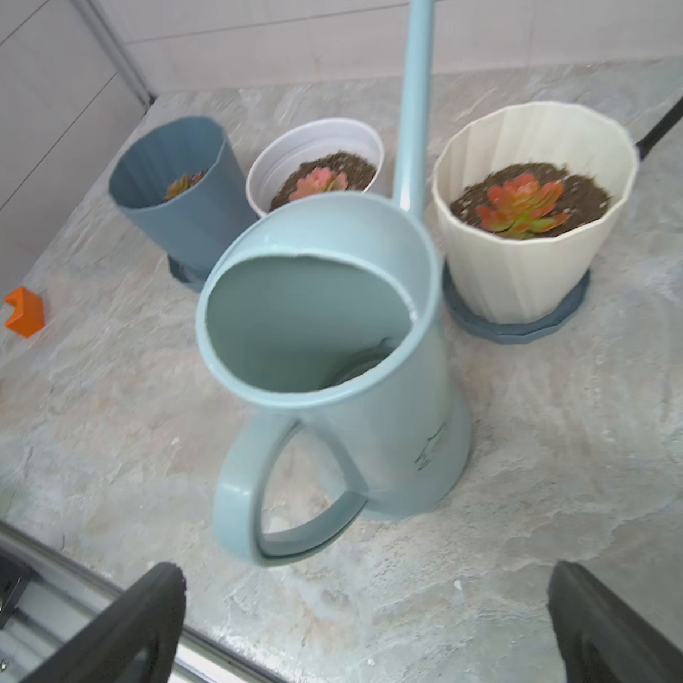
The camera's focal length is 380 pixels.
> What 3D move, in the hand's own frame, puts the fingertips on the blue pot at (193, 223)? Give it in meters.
0.19 metres left; 0.03 metres up; 0.36 metres forward
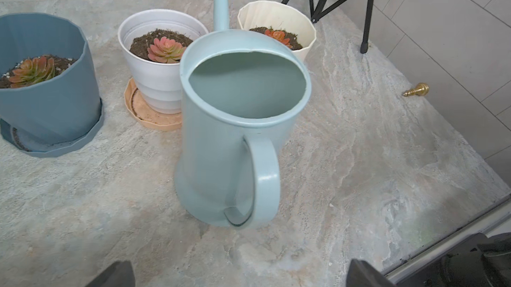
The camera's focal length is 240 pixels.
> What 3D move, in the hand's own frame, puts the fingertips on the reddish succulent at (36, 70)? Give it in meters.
0.26 metres left; 0.02 metres up; 0.24 metres forward
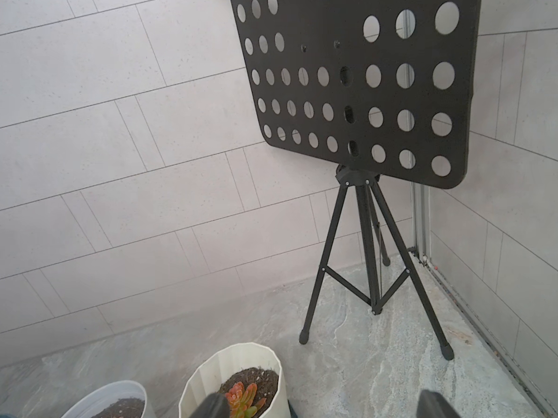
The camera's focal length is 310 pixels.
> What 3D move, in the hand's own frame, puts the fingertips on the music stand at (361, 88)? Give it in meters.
0.04 metres right; 0.06 metres up; 0.35 metres forward
